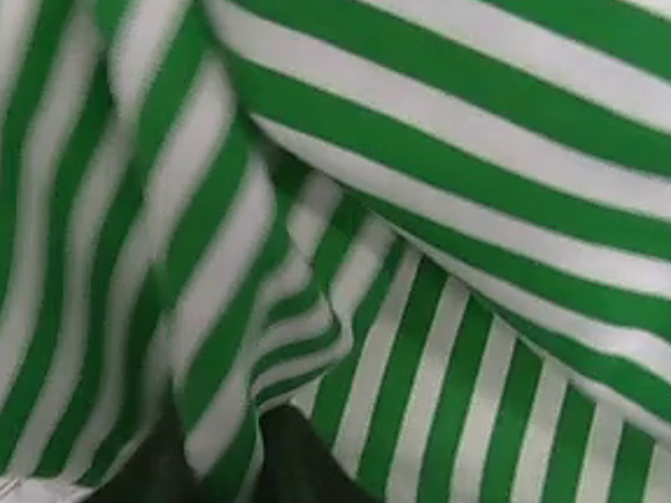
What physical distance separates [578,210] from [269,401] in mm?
55

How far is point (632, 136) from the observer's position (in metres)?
0.114

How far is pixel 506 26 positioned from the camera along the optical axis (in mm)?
110

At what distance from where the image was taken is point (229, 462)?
4.92 inches

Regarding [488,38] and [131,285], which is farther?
[131,285]

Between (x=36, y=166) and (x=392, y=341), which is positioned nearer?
(x=36, y=166)

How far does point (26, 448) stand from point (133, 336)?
0.024 meters

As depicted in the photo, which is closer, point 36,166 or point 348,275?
point 36,166

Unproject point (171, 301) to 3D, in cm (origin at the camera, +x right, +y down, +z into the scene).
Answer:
(-2.2, 0.7, 12.1)

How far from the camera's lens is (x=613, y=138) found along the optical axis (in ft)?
0.376

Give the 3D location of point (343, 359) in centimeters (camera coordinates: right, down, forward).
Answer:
(0.1, 1.9, 15.6)

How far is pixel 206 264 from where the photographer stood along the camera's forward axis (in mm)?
121

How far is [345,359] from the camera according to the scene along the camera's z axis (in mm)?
156

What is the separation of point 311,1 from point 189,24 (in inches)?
0.63

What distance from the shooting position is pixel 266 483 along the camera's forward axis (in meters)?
0.123

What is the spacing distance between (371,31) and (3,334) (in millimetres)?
67

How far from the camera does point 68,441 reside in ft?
0.467

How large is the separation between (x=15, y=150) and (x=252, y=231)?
0.034m

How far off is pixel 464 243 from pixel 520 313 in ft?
0.049

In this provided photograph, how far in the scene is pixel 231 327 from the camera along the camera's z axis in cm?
12.4

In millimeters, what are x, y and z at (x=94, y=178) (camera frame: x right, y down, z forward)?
(-35, -10, 129)
